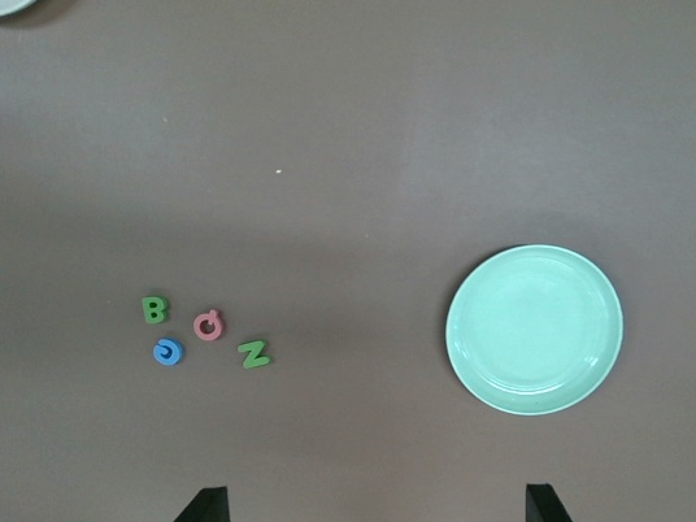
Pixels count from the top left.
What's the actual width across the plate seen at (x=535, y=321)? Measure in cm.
The true width of the plate seen at (x=535, y=321) is 19.8cm.

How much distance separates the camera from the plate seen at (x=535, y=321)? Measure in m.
From the viewpoint of this photo, the plate seen at (x=535, y=321) is 0.582m away.

